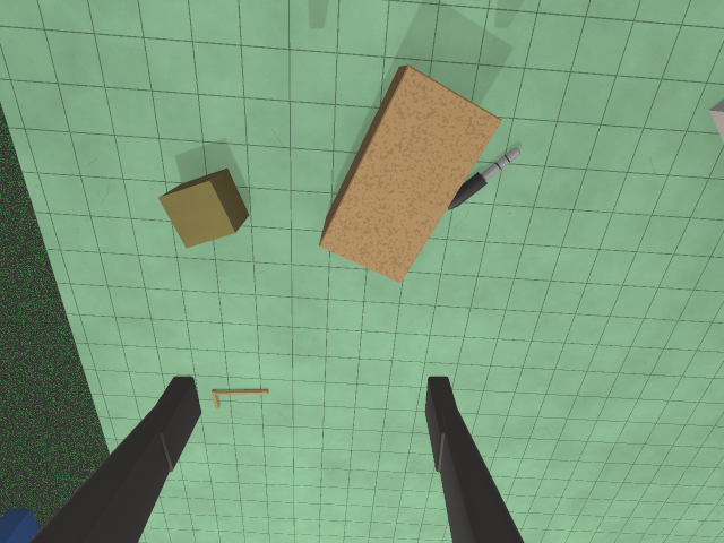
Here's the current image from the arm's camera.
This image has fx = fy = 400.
Question: How long would a straight line from the spot at 536,125 to the block at 205,208 be? Round it.
Answer: 9 inches

Question: What distance is there between the spot at 404,87 and the hex key at 235,393? Round it.
Answer: 12 inches

Question: Estimate the camera's range to the hex key at 235,393. Round it.
Answer: 15 inches

Question: Please estimate how far the plug at 481,179 lies from the box at 405,173. Round it.
Answer: 3 inches

